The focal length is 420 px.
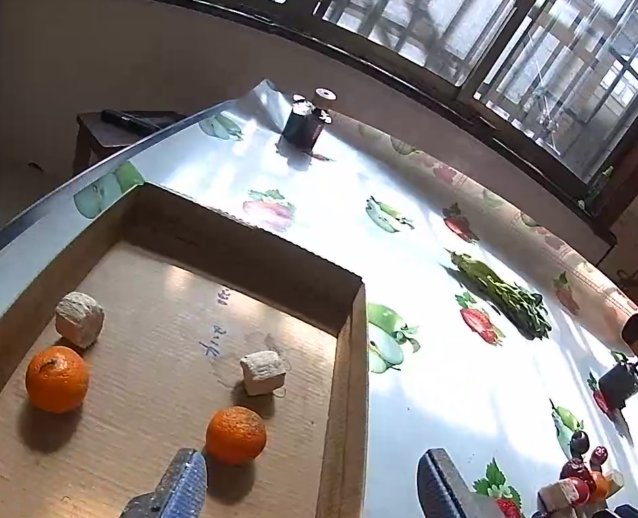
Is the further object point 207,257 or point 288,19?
point 288,19

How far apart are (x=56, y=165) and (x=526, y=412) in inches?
72.20

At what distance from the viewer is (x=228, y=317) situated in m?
0.29

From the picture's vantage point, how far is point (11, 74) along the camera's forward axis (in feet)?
4.13

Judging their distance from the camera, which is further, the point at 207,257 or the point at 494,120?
the point at 494,120

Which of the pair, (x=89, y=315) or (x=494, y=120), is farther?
(x=494, y=120)

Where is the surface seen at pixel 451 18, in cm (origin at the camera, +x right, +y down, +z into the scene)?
(43.8, -84.6, 120.2)

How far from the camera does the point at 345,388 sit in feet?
0.87

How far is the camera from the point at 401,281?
0.45 meters

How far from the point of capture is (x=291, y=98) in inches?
28.27

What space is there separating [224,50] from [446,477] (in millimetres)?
1395

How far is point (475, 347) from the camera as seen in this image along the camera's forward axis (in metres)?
0.41

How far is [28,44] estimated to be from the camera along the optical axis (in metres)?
1.20

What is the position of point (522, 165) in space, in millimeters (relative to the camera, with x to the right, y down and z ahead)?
(677, -345, 1266)

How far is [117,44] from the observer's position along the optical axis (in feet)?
4.00

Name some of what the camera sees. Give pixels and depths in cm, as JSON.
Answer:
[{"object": "pale beige block", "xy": [80, 319], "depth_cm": 20.3}, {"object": "cardboard tray", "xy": [349, 432], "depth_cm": 22.8}]

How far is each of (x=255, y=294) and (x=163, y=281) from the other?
0.07 metres

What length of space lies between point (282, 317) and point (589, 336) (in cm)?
62.8
